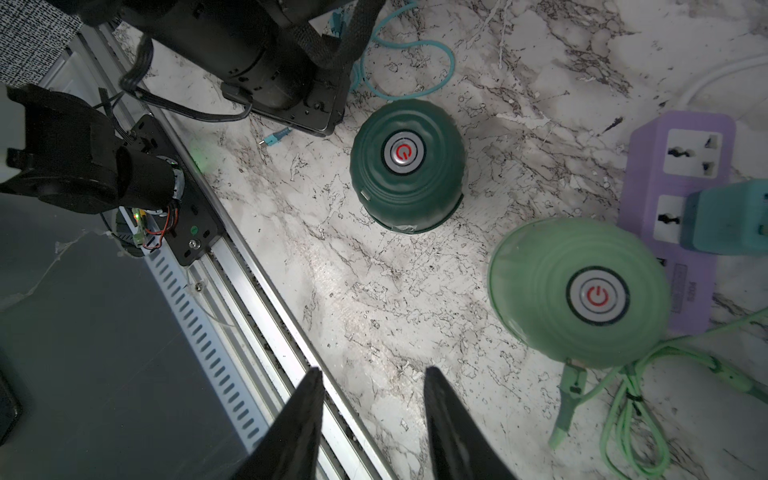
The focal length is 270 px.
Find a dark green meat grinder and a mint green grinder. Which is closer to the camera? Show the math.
Dark green meat grinder: pixel (407, 165), depth ≈ 16.9 cm
Mint green grinder: pixel (577, 291), depth ≈ 14.6 cm
Comparison: 14.6 < 16.9
Closer: mint green grinder
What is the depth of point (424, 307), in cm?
27.3
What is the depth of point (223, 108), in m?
0.35
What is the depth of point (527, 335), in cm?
15.9
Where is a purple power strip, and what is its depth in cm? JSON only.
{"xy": [682, 165], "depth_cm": 20.8}
